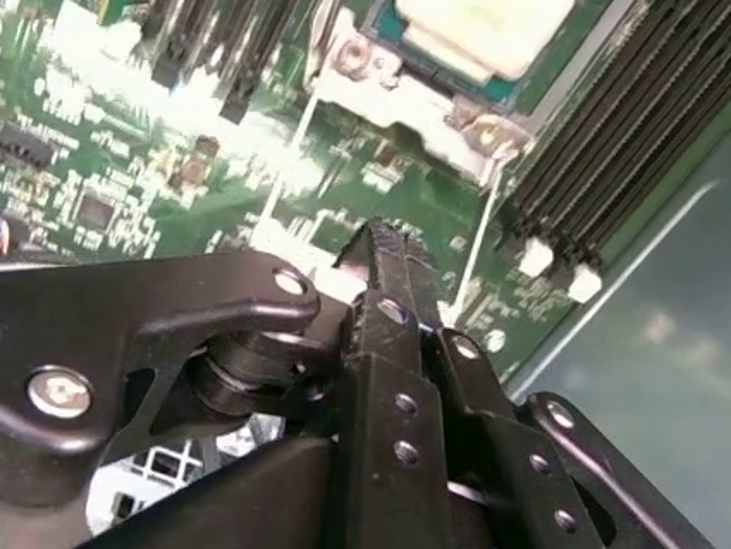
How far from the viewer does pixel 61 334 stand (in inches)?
2.98

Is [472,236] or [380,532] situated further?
[472,236]

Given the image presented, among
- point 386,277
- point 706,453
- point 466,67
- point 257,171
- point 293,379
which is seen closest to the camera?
point 293,379

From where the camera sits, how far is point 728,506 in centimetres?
16.2

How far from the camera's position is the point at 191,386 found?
107 millimetres

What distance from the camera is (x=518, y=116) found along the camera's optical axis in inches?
8.24

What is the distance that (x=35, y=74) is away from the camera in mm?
199

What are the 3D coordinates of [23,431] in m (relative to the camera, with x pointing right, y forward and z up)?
(-0.032, 0.062, -0.015)

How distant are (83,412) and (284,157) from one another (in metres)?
0.157

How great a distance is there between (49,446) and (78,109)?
167mm

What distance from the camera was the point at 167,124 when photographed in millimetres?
209

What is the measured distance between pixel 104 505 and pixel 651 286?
0.581 feet

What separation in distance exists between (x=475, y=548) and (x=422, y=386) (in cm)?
2.4

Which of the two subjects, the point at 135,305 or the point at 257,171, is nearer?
the point at 135,305

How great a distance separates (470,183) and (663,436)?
94 millimetres

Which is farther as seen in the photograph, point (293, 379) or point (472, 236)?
point (472, 236)

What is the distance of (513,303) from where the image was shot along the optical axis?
24.8 cm

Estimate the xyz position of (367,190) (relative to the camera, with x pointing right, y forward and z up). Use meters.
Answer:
(0.000, 0.223, 0.027)

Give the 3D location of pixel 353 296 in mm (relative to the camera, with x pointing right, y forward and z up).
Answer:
(-2, 134, -4)

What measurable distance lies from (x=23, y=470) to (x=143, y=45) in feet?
0.520

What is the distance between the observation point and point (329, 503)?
7.4 centimetres

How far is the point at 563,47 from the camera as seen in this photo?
0.659 ft

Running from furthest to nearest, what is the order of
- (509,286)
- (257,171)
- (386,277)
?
(509,286), (257,171), (386,277)
